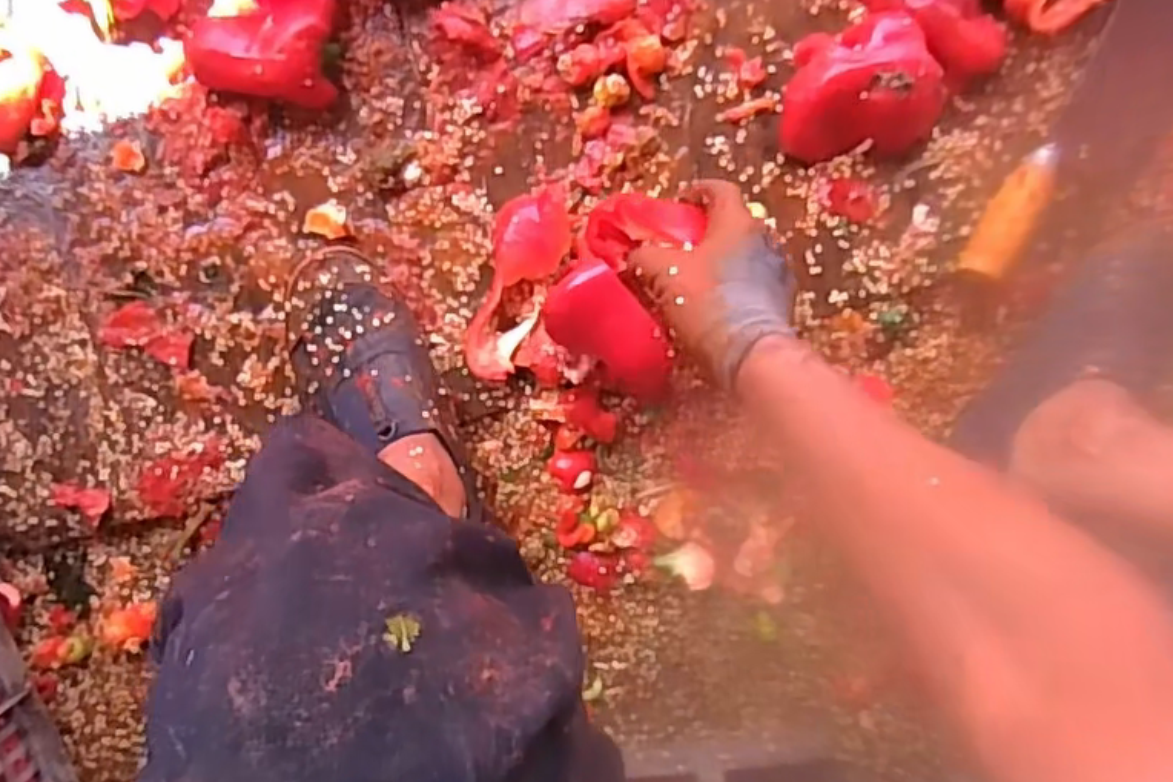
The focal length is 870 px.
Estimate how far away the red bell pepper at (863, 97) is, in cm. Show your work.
Edge pixels: (782, 91), (949, 91)
Actual size ≈ 11.2 cm
Apparent size = 949 - 782 = 167 px
Depth = focal length · actual size / apparent size = 870 · 11.2 / 167 = 58.3 cm
